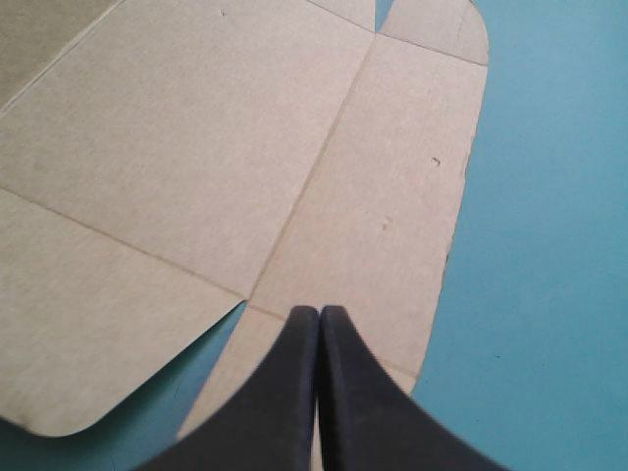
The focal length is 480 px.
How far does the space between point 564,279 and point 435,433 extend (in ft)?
0.903

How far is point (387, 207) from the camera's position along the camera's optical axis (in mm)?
313

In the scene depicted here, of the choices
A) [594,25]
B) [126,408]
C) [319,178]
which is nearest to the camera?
[126,408]

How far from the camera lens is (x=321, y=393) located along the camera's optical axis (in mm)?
103

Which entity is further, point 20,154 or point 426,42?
point 426,42

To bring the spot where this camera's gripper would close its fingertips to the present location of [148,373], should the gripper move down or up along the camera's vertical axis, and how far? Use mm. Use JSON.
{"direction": "down", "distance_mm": 45}

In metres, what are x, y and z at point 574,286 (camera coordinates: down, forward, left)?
(0.046, 0.304, -0.162)

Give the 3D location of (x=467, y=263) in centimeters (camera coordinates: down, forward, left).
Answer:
(3.2, 30.2, -9.6)

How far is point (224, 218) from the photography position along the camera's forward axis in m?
0.288

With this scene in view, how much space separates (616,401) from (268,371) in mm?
260

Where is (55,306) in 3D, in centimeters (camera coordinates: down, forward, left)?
(4.7, 24.6, 12.9)

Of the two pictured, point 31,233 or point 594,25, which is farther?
point 594,25

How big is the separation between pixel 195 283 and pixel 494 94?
11.21 inches

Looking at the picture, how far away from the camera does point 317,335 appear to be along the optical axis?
0.101 m

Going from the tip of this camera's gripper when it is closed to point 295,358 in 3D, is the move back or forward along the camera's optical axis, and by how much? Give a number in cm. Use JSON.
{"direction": "back", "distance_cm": 3.1}

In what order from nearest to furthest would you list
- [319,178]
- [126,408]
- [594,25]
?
[126,408], [319,178], [594,25]

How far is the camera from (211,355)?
24.5 centimetres

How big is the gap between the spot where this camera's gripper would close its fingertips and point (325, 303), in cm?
14.8

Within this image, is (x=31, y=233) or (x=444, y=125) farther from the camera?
(x=444, y=125)

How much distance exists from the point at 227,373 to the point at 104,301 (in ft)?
0.241

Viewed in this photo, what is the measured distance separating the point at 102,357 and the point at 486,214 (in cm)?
24.5

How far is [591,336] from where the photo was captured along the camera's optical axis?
286 millimetres

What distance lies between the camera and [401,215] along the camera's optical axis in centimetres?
31.1

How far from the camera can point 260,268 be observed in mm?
274

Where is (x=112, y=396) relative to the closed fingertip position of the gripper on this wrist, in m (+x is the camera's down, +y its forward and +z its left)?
(0.053, 0.105, 0.094)

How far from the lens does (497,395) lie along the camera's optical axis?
0.258 metres

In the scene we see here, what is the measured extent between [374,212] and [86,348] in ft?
0.585
